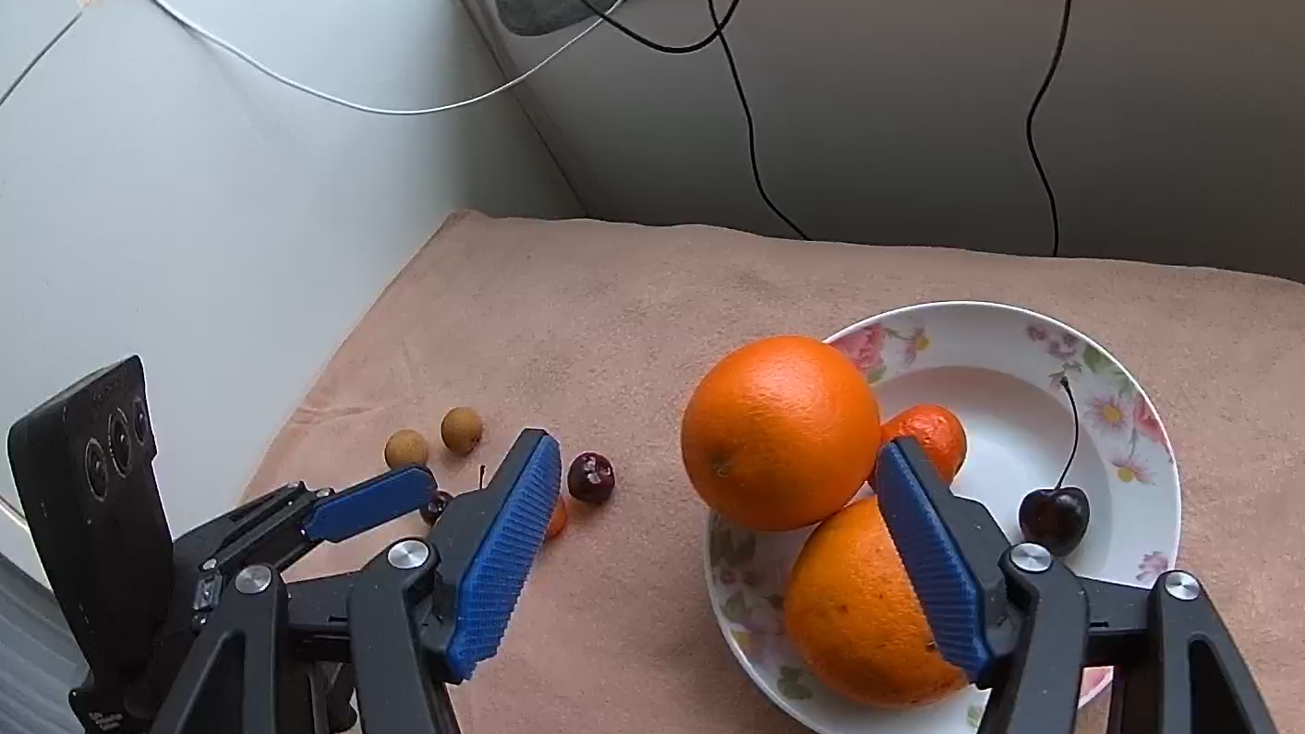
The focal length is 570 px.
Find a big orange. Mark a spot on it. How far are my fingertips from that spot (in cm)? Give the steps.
Where the fingertips would meet: pixel (718, 453), depth ≈ 12.9 cm
Big orange: pixel (779, 436), depth ≈ 15.7 cm
Ahead = object depth − fingertip depth = 15.7 − 12.9 = 2.8 cm
Right of the fingertips ≈ 1.7 cm
Down from the fingertips ≈ 0.3 cm
Total distance = √(ahead² + right² + down²) = √(2.8² + 1.7² + 0.3²) = 3.3 cm
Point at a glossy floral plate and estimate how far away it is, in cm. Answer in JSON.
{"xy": [994, 365], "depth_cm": 21.7}
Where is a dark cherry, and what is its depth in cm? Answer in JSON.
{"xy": [1050, 514], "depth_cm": 16.3}
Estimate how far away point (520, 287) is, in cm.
39.7
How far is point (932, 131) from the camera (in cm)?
38.2
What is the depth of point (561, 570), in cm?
24.1
